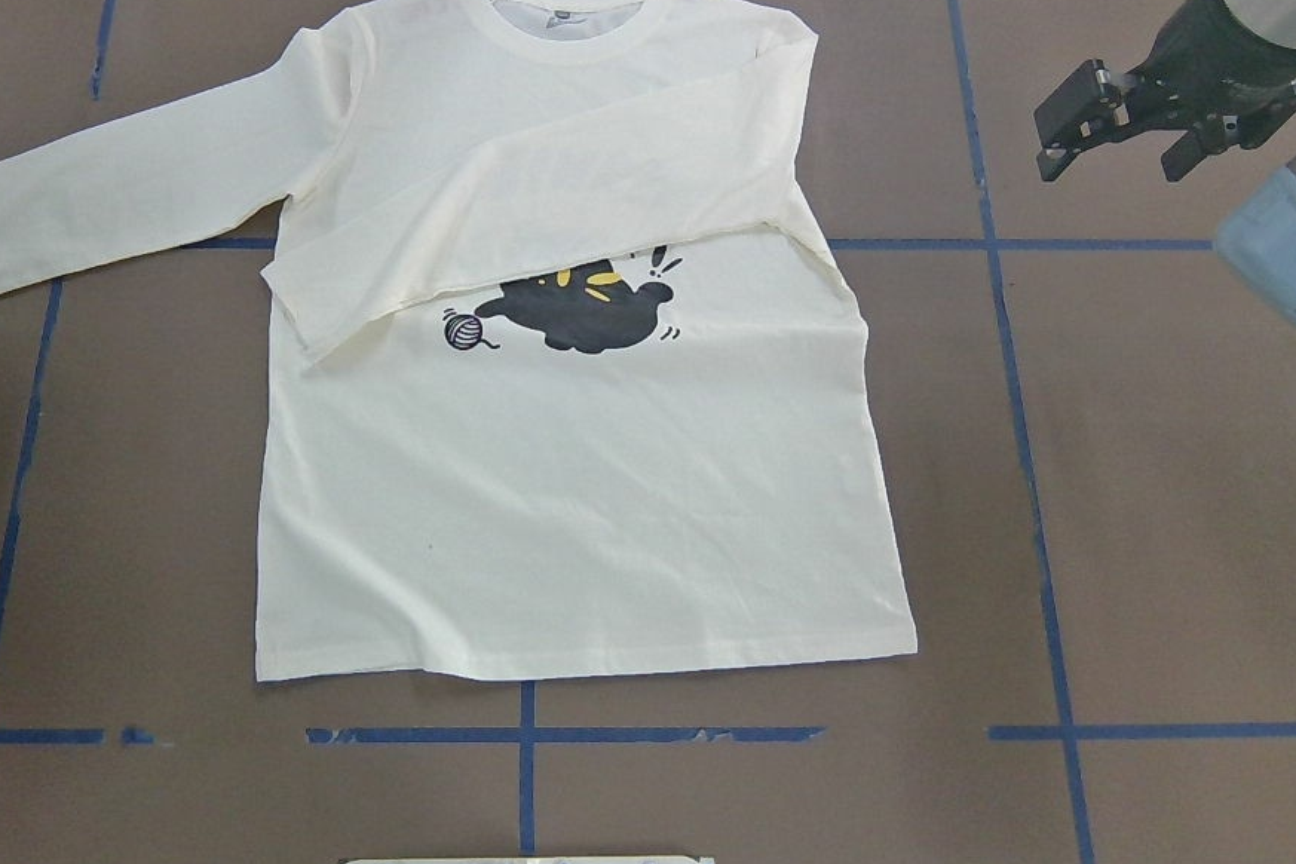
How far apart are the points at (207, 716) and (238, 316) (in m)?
0.318
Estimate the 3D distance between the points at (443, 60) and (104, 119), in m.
0.309
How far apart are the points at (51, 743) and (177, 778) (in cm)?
10.0
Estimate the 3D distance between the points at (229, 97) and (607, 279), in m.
0.386
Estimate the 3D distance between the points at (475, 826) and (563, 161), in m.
0.548
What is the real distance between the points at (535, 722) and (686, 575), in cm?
15.6
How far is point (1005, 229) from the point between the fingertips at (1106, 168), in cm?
17.6
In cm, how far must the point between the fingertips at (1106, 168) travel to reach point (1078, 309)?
18.6
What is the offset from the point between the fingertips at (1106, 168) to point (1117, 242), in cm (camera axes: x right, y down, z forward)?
9.8, 3.2, 16.8
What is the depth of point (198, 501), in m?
0.817
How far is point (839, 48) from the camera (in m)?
0.977
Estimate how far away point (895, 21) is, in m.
0.985
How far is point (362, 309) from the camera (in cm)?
85.0
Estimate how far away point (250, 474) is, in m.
0.823
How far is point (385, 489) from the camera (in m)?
0.819
